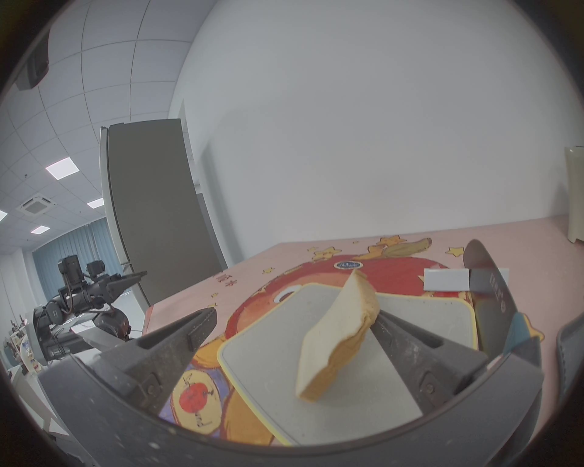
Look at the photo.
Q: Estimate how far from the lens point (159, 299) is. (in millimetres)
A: 639 millimetres.
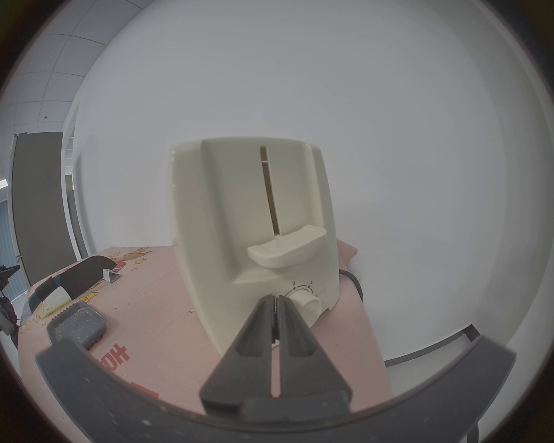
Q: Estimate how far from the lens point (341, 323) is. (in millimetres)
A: 119 millimetres.
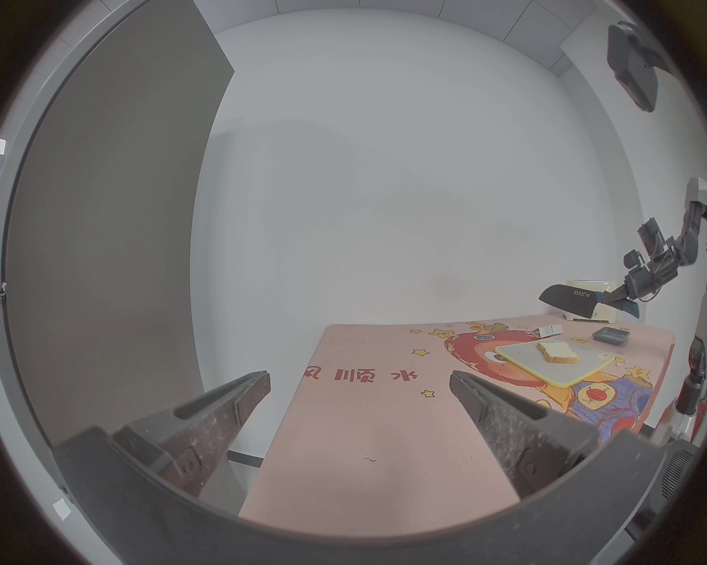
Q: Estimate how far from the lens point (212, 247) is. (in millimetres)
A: 615 millimetres.
